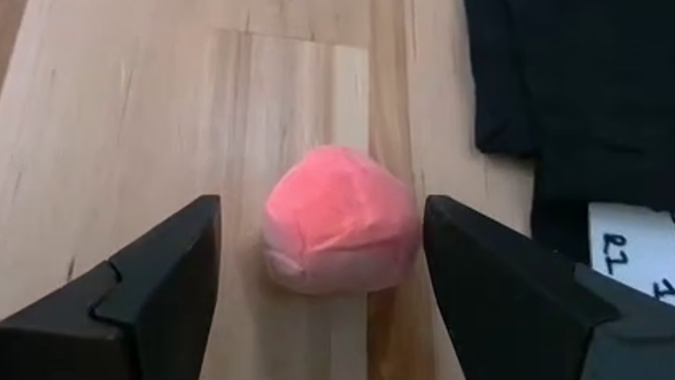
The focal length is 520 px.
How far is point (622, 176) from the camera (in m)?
0.127
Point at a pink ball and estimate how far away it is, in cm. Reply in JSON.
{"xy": [343, 224], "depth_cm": 9.2}
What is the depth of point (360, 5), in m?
0.147
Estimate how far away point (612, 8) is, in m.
0.151
